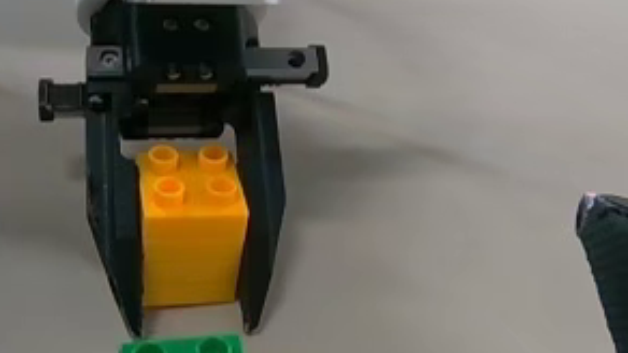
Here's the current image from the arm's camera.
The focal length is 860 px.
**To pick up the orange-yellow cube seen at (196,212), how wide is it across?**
29 millimetres

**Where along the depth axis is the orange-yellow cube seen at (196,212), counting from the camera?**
239 millimetres

